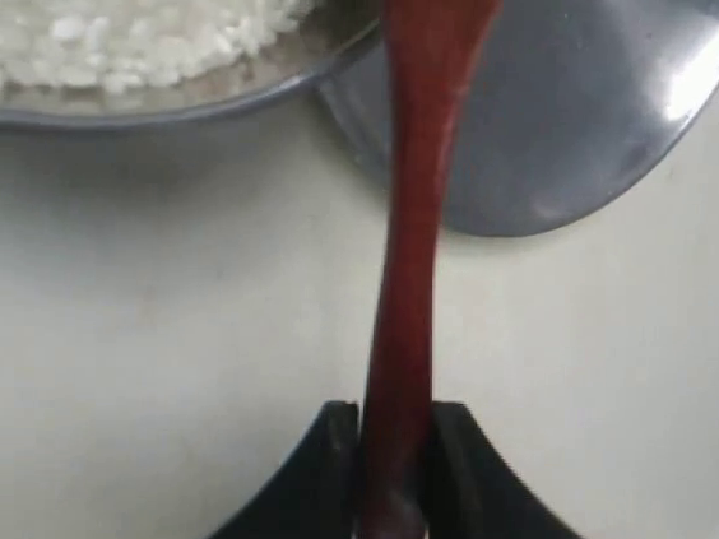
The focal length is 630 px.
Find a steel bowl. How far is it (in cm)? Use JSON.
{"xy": [341, 31], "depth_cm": 10.3}
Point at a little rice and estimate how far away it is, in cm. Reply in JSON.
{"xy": [116, 45], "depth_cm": 8.7}
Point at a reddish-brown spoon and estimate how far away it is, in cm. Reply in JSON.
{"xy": [434, 35], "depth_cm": 9.5}
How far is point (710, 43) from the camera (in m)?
0.24
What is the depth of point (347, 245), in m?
0.20
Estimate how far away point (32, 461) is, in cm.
17.2
